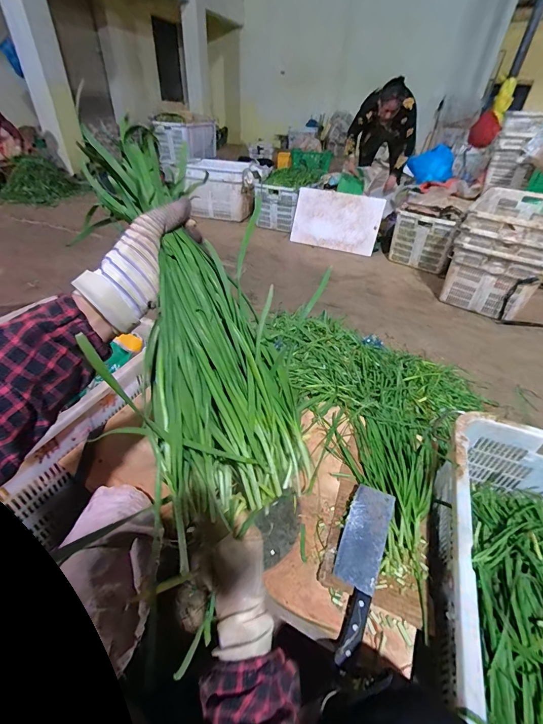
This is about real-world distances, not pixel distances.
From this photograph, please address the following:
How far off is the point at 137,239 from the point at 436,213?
1973 mm

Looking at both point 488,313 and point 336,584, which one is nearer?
point 336,584

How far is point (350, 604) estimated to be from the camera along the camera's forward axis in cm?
49.2

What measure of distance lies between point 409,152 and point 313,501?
100.23 inches

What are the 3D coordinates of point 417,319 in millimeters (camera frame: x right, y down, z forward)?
(729, -212, 1588)

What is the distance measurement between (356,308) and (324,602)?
1379mm

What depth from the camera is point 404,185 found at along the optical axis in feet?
7.87

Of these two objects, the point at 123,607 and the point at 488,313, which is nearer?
the point at 123,607

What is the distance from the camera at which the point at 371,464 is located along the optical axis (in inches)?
26.37

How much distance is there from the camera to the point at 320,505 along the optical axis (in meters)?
0.62

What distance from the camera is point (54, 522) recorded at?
2.201ft

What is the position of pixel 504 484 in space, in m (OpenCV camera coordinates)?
(0.545, 0.287, 0.743)

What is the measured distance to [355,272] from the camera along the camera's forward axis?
193.8cm

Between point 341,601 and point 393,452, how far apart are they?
0.984 ft

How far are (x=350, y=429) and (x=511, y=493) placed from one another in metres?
0.39

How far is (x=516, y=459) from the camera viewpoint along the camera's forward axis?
2.282 feet

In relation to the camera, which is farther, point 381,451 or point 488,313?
point 488,313

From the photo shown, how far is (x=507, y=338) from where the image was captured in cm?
145.5

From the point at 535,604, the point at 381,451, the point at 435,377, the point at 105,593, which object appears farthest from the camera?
the point at 435,377

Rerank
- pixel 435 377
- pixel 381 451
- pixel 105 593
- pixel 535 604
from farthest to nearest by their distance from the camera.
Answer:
pixel 435 377 > pixel 381 451 > pixel 535 604 > pixel 105 593

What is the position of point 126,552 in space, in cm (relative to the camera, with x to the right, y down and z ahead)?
(-21.9, 28.7, 47.9)

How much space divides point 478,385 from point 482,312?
58.3 cm

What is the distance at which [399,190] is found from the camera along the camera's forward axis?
243.1 centimetres
